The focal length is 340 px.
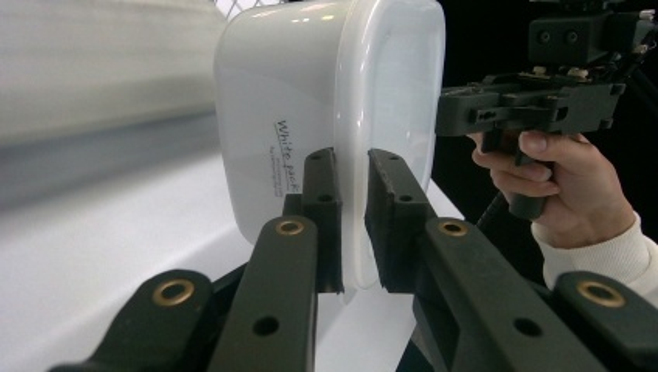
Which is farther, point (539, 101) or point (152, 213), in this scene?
point (152, 213)

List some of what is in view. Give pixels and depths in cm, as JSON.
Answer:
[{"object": "handwritten label", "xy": [286, 158], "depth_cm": 15.7}]

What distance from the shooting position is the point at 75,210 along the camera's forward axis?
0.210 metres

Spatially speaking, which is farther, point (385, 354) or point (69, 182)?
point (385, 354)

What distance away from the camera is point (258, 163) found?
0.166 m

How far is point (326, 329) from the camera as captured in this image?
10.85 inches

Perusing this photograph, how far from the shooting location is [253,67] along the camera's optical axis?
145 millimetres

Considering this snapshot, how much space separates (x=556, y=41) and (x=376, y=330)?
270 mm

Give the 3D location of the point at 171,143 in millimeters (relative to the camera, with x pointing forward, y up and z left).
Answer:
(284, 36, 133)

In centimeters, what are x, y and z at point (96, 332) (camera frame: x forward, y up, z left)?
(18.2, -8.0, 12.7)

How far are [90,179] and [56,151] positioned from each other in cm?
2.8

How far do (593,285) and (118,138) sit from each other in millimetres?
291

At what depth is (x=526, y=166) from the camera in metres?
0.242

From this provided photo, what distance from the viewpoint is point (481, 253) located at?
6.8 centimetres

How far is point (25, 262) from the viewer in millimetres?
180

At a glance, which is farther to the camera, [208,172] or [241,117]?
[208,172]

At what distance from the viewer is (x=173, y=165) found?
27.3cm
